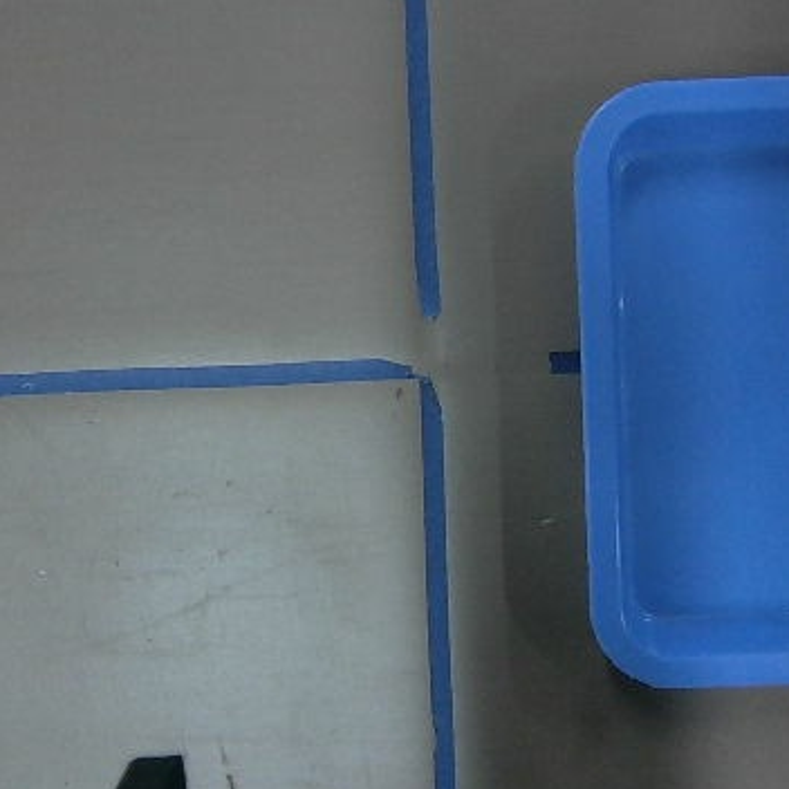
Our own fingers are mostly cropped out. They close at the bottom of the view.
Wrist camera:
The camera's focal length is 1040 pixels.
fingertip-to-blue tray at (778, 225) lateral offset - 15 cm right.
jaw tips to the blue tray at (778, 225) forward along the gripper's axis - 33 cm.
